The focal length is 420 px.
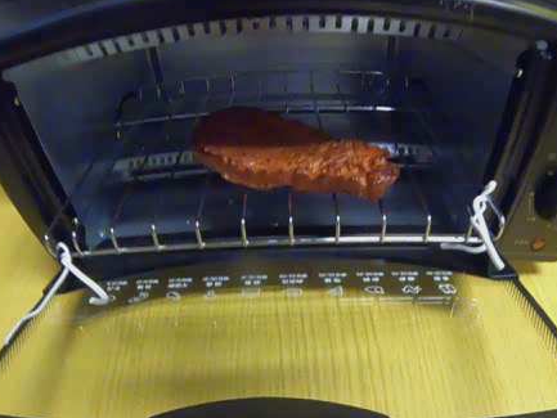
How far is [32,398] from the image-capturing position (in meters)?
0.202

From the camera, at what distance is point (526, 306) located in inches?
8.94

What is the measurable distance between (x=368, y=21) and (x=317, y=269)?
16.7cm

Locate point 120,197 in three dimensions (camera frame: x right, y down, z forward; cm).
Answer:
(-11.8, -1.5, 30.5)

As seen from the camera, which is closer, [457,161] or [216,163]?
[216,163]

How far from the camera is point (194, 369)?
0.210 m

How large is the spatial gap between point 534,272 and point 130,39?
11.40 inches

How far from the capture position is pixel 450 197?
0.828 ft

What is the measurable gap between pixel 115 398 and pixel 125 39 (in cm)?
21.3

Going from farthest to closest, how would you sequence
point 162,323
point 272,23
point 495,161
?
1. point 162,323
2. point 495,161
3. point 272,23

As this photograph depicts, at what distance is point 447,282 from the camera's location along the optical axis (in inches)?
9.57

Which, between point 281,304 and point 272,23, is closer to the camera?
point 272,23

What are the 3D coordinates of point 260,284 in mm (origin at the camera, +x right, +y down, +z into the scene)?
(-11, 53, 254)

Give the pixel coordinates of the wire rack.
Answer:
(269, 219)

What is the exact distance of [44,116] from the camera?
208 millimetres

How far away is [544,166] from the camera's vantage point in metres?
0.190

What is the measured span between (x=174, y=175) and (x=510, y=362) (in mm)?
273

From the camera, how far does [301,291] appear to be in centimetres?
24.7
